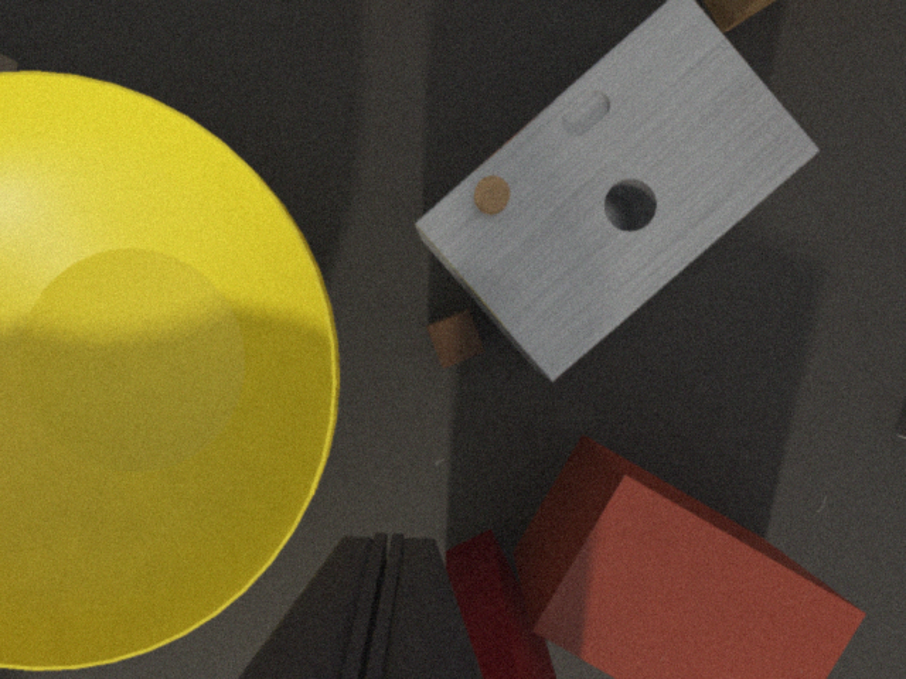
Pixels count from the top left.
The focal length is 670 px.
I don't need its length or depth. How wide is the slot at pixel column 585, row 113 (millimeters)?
11
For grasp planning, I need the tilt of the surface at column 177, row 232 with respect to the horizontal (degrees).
31
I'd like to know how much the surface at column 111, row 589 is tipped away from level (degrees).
56
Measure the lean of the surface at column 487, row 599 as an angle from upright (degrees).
0
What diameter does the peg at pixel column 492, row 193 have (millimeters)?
13
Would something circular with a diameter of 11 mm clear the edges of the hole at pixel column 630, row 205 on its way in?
yes
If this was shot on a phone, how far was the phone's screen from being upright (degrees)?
87
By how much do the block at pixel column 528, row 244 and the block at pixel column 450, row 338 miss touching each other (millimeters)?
5
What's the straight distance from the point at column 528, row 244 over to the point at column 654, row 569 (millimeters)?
124
